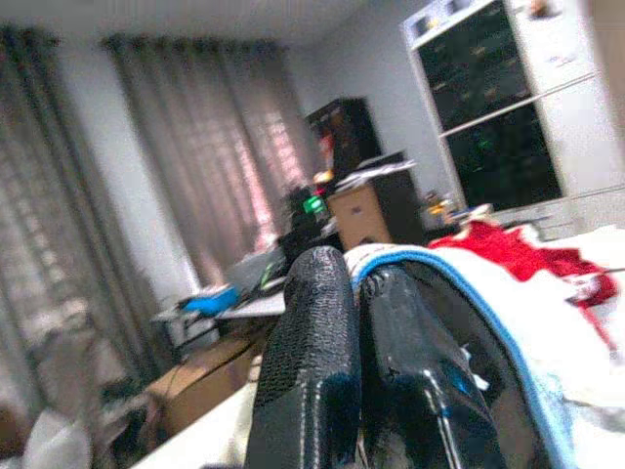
Need the closer of pixel x=416, y=251 and pixel x=397, y=300 to the camera. Use a full sentence. Answer: Looking at pixel x=416, y=251 and pixel x=397, y=300, the camera sits closer to pixel x=397, y=300.
Tell me the depth offset from pixel x=265, y=386 to pixel x=577, y=319. Use a full sentence. Answer: With pixel x=265, y=386 set to zero depth, pixel x=577, y=319 sits at 49.6 cm.
What is the depth value of pixel x=582, y=364? Use a full sentence. Answer: Measured from the camera, pixel x=582, y=364 is 48.9 cm away.
Tell me the distance between the camera and pixel x=387, y=319. Use a full sentence. Answer: From the viewpoint of this photo, pixel x=387, y=319 is 6.9 cm away.
Compute the depth of pixel x=310, y=261 in camera coordinates. Use a full sentence. Answer: From where the picture was taken, pixel x=310, y=261 is about 8.8 cm away.
Q: distance between pixel x=416, y=251 and pixel x=387, y=319? Use a full sentence. Answer: Measured point to point, pixel x=416, y=251 and pixel x=387, y=319 are 3.6 cm apart.
Next, the distance between pixel x=397, y=300 and pixel x=310, y=261. Use a full sentence. Answer: Between pixel x=397, y=300 and pixel x=310, y=261, the distance is 2.3 cm.
